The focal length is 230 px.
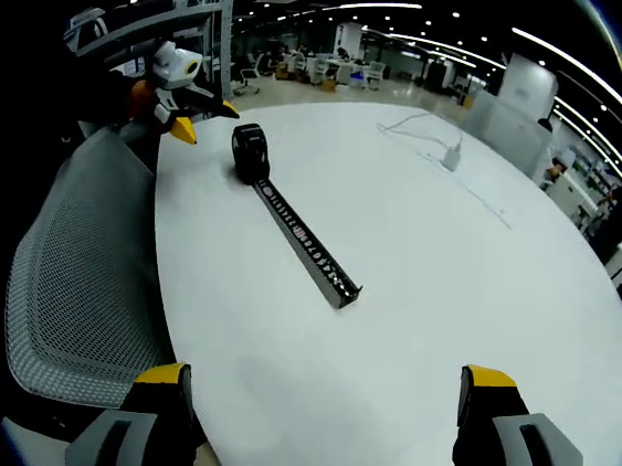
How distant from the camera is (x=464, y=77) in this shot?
3.720 m

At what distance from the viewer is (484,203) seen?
404 millimetres

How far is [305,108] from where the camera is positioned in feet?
2.179

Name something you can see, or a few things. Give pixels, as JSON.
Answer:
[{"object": "mesh office chair", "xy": [71, 258]}]

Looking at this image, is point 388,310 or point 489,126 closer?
point 388,310

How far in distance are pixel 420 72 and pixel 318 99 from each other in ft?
10.968

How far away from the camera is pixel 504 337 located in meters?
0.196

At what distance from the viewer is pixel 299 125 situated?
21.47 inches

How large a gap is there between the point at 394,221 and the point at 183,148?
0.459 m

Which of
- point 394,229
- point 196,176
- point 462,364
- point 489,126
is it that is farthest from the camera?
point 489,126

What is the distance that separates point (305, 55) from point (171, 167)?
177.09 inches

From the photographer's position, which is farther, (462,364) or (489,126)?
(489,126)

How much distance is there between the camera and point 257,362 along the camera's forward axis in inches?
6.96

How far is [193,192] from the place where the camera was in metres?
0.335

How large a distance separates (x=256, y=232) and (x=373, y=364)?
200 mm

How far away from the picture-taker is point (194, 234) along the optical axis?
27.4 centimetres

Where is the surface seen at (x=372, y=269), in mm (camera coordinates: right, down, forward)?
(70, 42, 257)

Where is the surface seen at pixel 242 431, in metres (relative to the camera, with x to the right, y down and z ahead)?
(-0.059, 0.156, 0.131)
